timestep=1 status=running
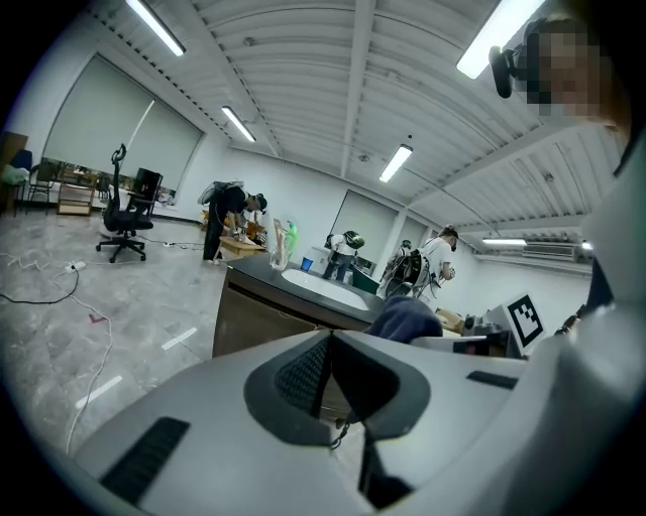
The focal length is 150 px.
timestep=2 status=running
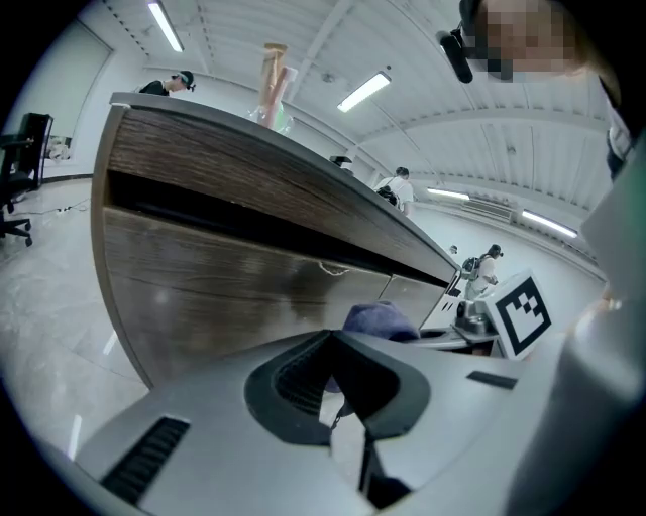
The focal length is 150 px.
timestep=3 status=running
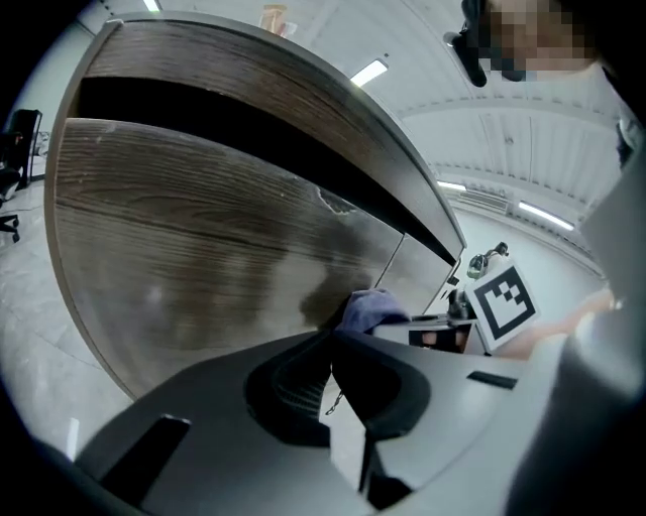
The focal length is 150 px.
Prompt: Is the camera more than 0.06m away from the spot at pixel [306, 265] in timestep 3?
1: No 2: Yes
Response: 2

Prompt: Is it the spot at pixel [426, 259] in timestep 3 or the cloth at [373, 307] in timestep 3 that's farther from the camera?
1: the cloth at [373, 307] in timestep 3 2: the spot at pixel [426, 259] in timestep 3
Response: 2

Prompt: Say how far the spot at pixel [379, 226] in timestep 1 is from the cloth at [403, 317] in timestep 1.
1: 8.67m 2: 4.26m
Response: 2

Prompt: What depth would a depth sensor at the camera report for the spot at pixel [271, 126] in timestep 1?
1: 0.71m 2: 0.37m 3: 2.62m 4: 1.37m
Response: 3

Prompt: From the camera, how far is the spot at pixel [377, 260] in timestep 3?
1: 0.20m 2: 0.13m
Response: 1

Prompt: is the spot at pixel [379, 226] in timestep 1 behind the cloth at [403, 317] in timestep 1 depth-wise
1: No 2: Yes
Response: 2

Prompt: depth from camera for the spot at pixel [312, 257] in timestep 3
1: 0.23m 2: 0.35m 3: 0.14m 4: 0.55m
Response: 3

